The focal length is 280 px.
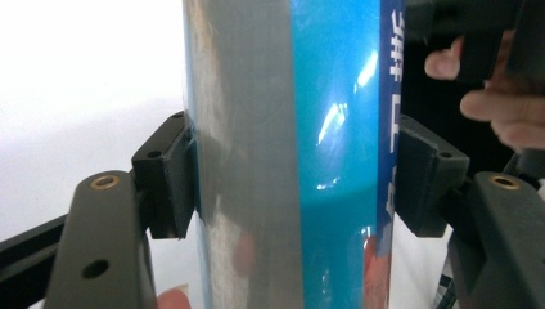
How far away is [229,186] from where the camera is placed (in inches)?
2.90

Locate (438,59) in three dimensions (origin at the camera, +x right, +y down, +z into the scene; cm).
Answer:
(10.8, -6.1, 17.9)

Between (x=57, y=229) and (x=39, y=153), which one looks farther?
(x=39, y=153)

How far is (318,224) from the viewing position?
0.231 feet

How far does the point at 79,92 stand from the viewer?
0.693 ft

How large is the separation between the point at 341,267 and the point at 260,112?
0.147ft

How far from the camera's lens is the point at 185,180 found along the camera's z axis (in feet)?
0.29

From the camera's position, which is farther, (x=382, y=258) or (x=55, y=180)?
(x=55, y=180)

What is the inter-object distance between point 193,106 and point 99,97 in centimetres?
18.1

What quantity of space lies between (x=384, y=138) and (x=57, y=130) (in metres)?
0.21

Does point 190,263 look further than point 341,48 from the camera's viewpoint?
Yes

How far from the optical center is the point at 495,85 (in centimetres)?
18.6

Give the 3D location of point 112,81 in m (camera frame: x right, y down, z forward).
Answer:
(-0.133, -0.061, 0.231)

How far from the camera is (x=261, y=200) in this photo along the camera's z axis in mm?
71

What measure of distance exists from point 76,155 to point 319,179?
0.19 m

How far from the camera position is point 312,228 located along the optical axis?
70mm

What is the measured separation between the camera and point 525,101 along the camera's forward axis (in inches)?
6.94
